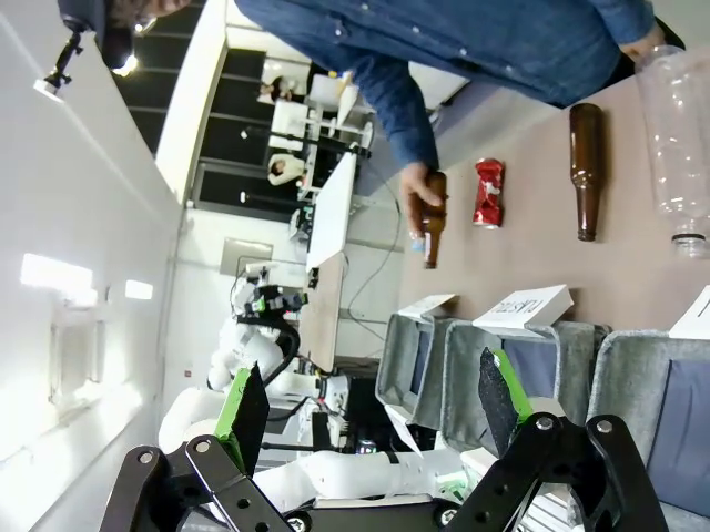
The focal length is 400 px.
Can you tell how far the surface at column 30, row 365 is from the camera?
185.2 centimetres
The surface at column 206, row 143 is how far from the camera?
589.7 centimetres
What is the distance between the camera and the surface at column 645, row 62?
35.7 centimetres
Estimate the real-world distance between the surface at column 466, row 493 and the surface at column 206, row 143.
624.1 centimetres
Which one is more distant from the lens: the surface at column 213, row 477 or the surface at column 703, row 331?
The surface at column 703, row 331
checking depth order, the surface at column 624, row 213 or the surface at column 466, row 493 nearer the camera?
The surface at column 624, row 213
